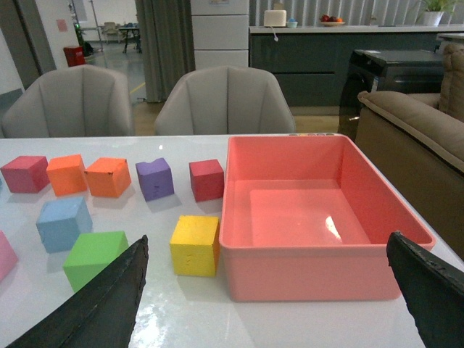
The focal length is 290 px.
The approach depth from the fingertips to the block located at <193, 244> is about 20.9 cm.
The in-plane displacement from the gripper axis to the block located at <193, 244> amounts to 5.9 cm left and 19.8 cm down.
